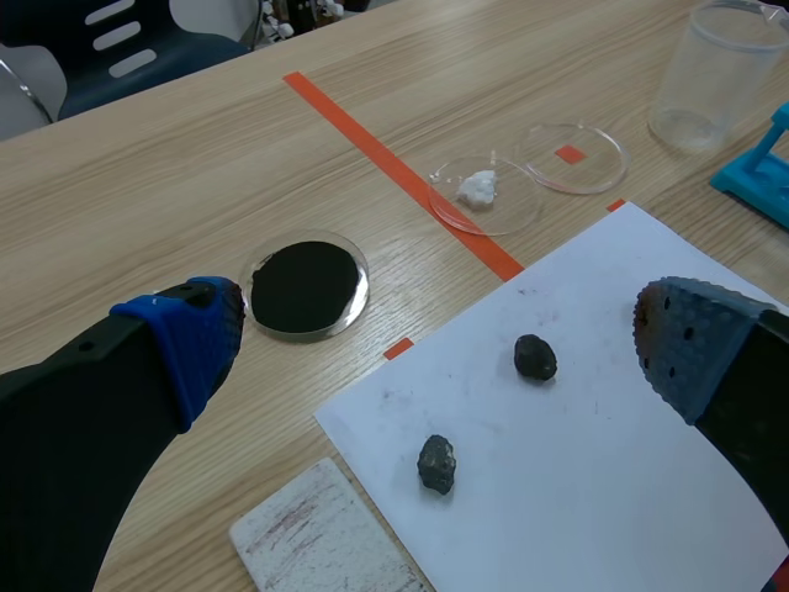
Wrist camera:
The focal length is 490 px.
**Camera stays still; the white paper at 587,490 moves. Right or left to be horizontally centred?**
Left.

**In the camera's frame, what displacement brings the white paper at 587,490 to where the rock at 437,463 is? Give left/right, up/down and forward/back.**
3.2 inches to the left, 0.7 inches up and 0.4 inches back.

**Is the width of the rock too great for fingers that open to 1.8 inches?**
Nope.

